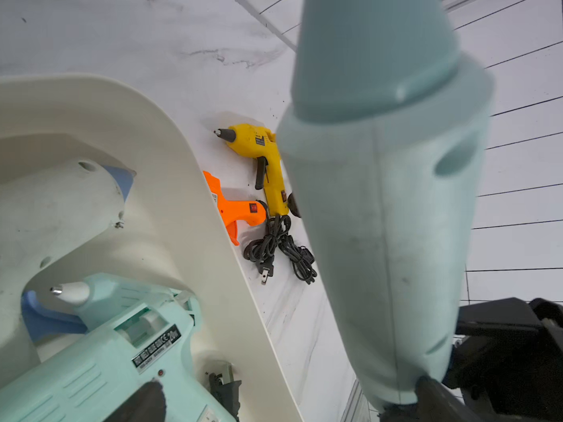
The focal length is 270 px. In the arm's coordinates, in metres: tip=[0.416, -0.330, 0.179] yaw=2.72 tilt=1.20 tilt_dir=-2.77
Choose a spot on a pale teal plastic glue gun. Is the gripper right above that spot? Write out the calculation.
Pale teal plastic glue gun: at (40, 414)
Spot straight below the gripper: (133, 368)
Error right in the picture ≈ -0.034 m
Error up in the picture ≈ -0.011 m
Picture right, in the arm's axes = (cos(yaw), sin(yaw)) = (cos(2.72), sin(2.72)) = (-0.912, 0.409)
Picture up, in the arm's axes = (-sin(yaw), cos(yaw)) = (-0.409, -0.912)
Move = error right × picture right + error up × picture up = -0.034 × (-0.912, 0.409) + (-0.011) × (-0.409, -0.912) = (0.036, -0.004) m
Goal = tip + move = (0.416, -0.330) + (0.036, -0.004) = (0.452, -0.334) m
Distance to move = √(0.036² + (-0.004)²) = 0.036 m
Lined up (within 0.02 m)? 0.036 ≥ 0.02, so no
